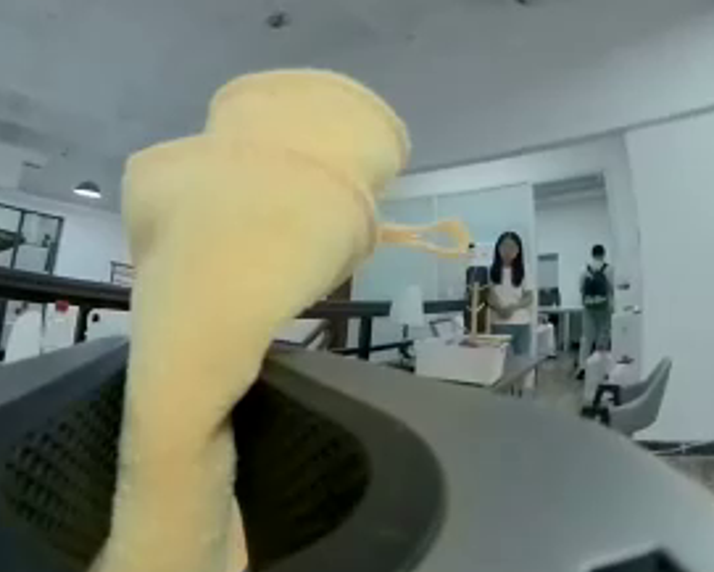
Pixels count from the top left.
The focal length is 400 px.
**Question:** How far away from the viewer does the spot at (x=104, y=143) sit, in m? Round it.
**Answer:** roughly 5.51 meters

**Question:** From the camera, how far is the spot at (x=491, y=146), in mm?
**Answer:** roughly 3190 millimeters

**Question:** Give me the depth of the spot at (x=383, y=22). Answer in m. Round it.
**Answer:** roughly 3.14 meters

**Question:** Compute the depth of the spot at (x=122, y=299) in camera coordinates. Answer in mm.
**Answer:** roughly 1060 millimeters

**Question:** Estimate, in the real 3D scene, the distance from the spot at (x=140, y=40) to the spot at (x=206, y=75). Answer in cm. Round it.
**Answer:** roughly 94 centimeters

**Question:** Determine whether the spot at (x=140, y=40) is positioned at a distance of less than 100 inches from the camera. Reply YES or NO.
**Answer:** NO

